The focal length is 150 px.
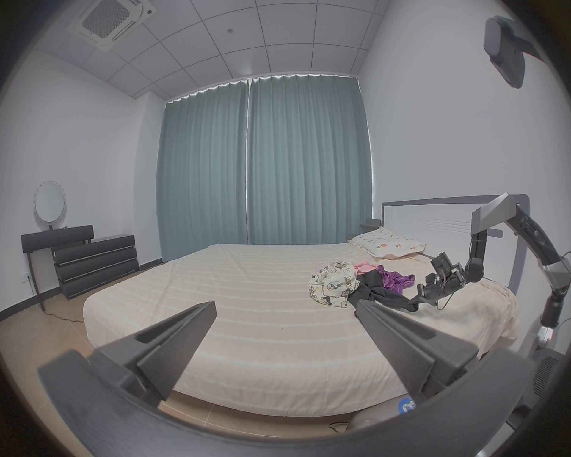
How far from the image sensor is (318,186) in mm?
1940

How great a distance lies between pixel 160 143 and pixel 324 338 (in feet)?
10.811

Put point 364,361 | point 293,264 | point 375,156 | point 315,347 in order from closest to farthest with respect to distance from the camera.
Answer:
1. point 364,361
2. point 315,347
3. point 293,264
4. point 375,156

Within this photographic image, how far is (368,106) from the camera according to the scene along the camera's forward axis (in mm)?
1620

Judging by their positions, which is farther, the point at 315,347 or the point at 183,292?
the point at 183,292

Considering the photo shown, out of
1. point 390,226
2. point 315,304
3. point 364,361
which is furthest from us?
point 390,226

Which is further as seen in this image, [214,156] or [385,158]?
[214,156]

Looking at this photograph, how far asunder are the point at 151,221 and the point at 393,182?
11.137 feet

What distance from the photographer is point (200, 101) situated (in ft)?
6.186

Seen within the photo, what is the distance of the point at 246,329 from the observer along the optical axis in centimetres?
42.4

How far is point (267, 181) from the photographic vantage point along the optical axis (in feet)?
6.490

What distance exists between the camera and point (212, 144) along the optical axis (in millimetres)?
1963

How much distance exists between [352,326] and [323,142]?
207.6cm

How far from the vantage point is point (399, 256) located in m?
0.965

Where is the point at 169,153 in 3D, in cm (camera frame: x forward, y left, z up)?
(200.4, 187.6, 122.6)

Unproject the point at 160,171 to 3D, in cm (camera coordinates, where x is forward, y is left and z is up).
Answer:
(204.3, 206.5, 94.0)

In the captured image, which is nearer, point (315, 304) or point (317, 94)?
point (315, 304)

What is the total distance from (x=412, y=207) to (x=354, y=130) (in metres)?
1.396

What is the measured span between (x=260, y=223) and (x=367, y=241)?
1.330 metres

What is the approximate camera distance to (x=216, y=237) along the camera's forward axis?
2129mm

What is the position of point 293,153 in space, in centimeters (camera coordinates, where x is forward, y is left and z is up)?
(191.0, -11.2, 97.9)

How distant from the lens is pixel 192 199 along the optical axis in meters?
2.083

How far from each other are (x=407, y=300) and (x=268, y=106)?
2.541 metres
